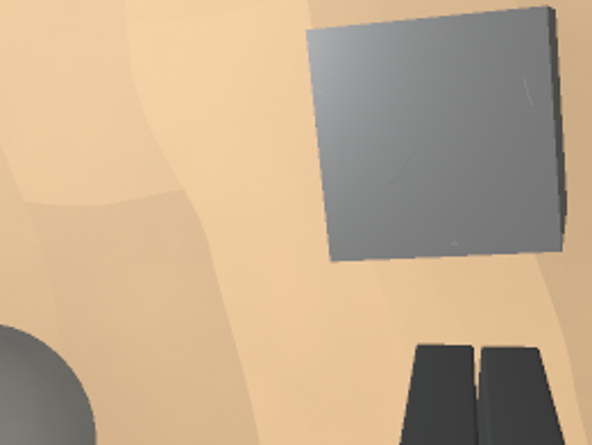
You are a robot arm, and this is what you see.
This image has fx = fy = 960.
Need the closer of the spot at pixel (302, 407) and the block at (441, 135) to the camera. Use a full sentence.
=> When the spot at pixel (302, 407) and the block at (441, 135) are compared by distance to the camera, the closer is the block at (441, 135).
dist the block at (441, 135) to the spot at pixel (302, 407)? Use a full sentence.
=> The real-world distance between the block at (441, 135) and the spot at pixel (302, 407) is approximately 10.1 centimeters.
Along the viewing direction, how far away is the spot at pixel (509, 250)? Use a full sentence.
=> The estimated depth of the spot at pixel (509, 250) from the camera is 18.4 centimeters.
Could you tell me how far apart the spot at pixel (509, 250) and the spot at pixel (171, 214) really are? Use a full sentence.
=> The vector from the spot at pixel (509, 250) to the spot at pixel (171, 214) has a length of 10.4 centimeters.
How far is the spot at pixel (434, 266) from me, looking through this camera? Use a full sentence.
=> The distance between the lens and the spot at pixel (434, 266) is 23.8 centimeters.
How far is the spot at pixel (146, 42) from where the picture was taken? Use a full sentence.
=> The spot at pixel (146, 42) is at a depth of 24.9 centimeters.
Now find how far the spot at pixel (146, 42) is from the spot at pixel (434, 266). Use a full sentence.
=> As the crow flies, the spot at pixel (434, 266) to the spot at pixel (146, 42) is 9.3 centimeters.
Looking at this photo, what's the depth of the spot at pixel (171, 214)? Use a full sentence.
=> The spot at pixel (171, 214) sits 25.6 centimeters from the camera.
